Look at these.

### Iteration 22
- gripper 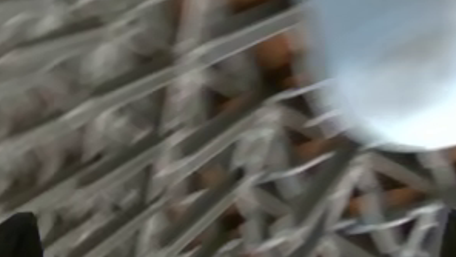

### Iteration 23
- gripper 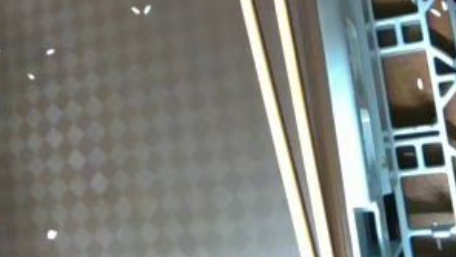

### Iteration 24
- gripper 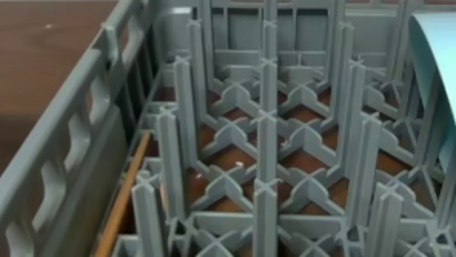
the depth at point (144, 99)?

That's 394 mm.

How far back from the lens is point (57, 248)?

Depth: 250 mm.

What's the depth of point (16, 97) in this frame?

Approximately 444 mm.

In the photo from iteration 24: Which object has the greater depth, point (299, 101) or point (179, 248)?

Point (299, 101) is more distant.

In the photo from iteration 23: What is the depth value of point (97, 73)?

It's roughly 352 mm from the lens.

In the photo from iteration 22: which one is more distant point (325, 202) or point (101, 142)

The farther one is point (101, 142).

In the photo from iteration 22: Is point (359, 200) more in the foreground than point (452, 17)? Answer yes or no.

no

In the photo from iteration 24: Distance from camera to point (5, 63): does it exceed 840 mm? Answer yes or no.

no

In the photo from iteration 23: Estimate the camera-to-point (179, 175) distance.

I'd say 327 mm.

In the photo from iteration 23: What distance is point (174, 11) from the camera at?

Roughly 329 mm from the viewpoint.

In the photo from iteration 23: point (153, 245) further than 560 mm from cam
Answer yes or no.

no

